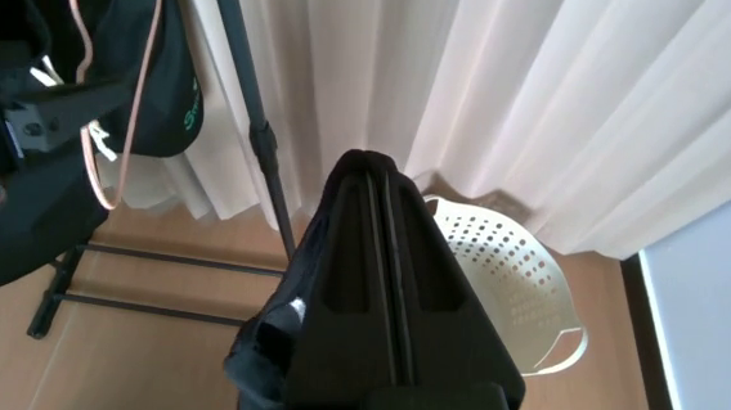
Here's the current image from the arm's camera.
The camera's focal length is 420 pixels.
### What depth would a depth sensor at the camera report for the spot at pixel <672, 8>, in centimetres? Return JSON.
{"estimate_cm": 61.4}

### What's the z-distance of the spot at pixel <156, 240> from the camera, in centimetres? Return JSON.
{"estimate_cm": 126.2}

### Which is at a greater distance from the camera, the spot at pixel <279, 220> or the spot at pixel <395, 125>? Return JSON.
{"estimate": "spot at pixel <395, 125>"}

